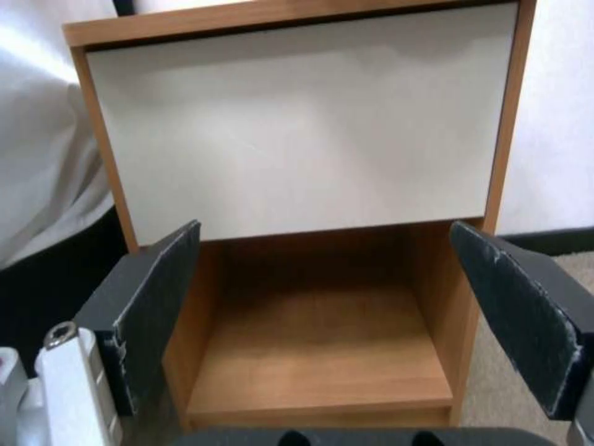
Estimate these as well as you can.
- Depth estimate for the spot at pixel [380, 153], please. Use centimeters. Leave out the unit.
= 27.2
- Depth estimate for the spot at pixel [83, 220], please. Use centimeters. Leave out the unit.
= 32.3
- Depth estimate for the nightstand @ [297, 124], please. Use centimeters. Leave out the unit.
= 26.5
- Depth estimate for the spot at pixel [313, 143], please. Use centimeters. Leave out the unit.
= 27.0
- Depth estimate for the spot at pixel [583, 416], please. Use centimeters. Leave out the unit.
= 6.7
